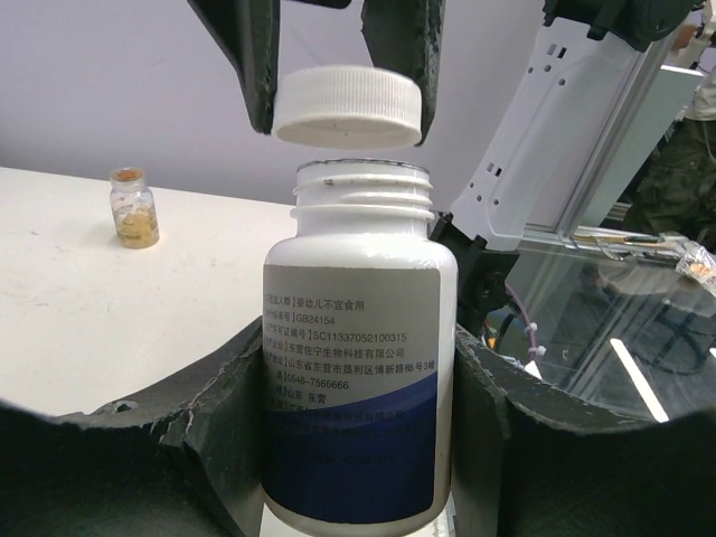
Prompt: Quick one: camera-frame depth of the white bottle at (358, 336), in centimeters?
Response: around 9.5 centimetres

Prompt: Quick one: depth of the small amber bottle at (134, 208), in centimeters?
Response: around 54.7 centimetres

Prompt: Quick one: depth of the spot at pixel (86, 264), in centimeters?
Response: around 53.4 centimetres

